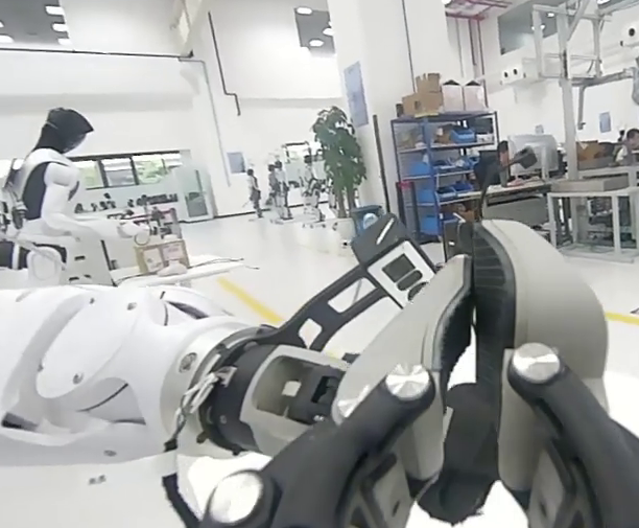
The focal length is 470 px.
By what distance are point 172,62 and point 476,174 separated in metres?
5.601

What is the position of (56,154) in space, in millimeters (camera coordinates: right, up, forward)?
(-1192, 547, 2814)

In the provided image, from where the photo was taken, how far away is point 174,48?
8264mm

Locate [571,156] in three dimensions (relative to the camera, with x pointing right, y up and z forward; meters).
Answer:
(2.411, 1.048, 3.985)

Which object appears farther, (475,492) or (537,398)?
(475,492)

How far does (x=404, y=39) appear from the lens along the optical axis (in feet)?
15.703

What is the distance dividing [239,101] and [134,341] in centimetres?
800.5

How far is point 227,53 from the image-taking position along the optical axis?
779.4cm

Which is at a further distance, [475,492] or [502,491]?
[502,491]

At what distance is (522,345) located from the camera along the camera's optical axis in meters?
0.088

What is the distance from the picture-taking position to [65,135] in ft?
9.417

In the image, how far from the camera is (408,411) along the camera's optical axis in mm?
81

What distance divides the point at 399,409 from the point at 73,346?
0.299m

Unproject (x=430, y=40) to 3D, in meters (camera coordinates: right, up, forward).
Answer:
(1.202, 2.416, 4.832)

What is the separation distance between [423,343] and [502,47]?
27.415 ft

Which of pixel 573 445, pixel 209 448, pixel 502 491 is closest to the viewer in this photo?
pixel 573 445

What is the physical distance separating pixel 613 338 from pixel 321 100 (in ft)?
21.464

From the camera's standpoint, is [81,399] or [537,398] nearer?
[537,398]

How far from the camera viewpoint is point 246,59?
7.781 meters

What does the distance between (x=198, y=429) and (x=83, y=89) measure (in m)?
8.847

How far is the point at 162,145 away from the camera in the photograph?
822.7cm

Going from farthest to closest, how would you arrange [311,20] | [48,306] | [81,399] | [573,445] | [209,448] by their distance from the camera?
1. [311,20]
2. [48,306]
3. [81,399]
4. [209,448]
5. [573,445]

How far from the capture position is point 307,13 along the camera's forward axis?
768.4 centimetres
